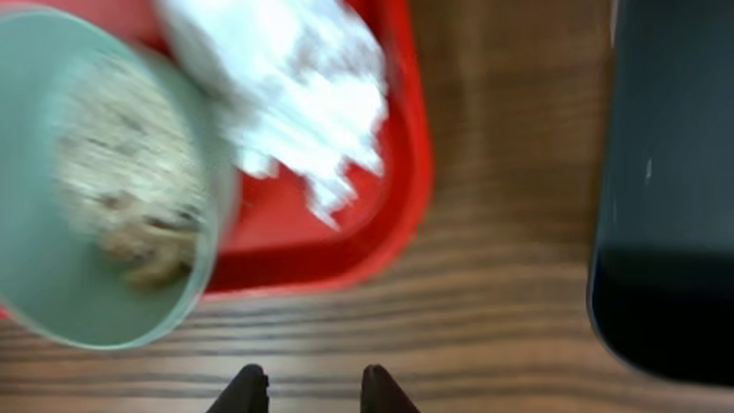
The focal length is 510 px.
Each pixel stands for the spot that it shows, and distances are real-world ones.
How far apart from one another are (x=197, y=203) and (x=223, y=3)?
7.6cm

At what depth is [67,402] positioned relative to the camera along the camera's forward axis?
10.33 inches

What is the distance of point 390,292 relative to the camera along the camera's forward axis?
0.202 m

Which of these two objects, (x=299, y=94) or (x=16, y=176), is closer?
(x=299, y=94)

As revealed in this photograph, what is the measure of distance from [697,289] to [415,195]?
9.9 cm

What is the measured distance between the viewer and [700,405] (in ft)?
0.627

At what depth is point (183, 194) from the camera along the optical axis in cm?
18.5

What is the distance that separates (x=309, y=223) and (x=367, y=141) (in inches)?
2.10

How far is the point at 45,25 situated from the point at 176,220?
81 mm

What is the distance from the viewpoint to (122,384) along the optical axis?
24.9 cm

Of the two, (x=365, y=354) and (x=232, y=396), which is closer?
(x=232, y=396)

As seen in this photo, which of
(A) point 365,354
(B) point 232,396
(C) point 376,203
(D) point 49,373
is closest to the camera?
(B) point 232,396

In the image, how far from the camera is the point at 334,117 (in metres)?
0.153

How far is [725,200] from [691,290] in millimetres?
32

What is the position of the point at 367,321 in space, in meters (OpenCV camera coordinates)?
(-0.001, 0.047, 0.208)

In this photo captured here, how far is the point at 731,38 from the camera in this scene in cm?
15.7

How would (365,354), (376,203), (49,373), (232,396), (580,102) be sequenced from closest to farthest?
1. (232,396)
2. (580,102)
3. (376,203)
4. (365,354)
5. (49,373)

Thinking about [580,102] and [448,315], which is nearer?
[580,102]

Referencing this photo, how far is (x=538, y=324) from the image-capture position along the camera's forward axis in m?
0.194

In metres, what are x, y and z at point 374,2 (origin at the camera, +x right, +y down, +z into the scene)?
(0.002, -0.068, 0.168)

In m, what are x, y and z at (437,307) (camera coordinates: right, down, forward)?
(0.027, 0.039, 0.200)

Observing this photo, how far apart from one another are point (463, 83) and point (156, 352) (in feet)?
0.615

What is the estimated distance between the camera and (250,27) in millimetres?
140
